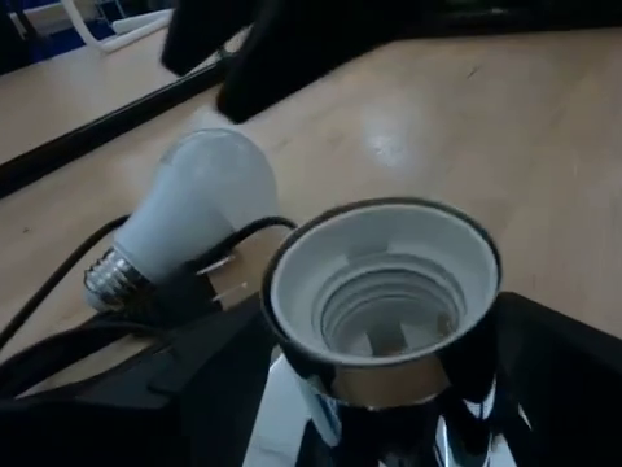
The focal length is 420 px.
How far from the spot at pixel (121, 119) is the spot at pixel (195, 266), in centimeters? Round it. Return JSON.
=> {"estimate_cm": 31}
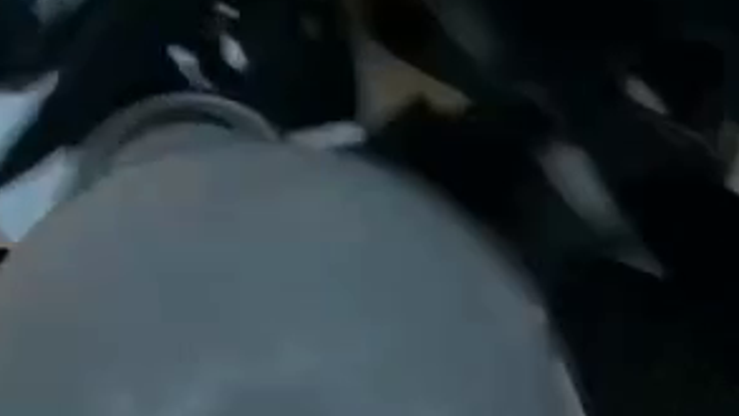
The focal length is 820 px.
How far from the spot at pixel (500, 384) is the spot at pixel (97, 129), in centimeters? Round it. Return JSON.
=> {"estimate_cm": 9}
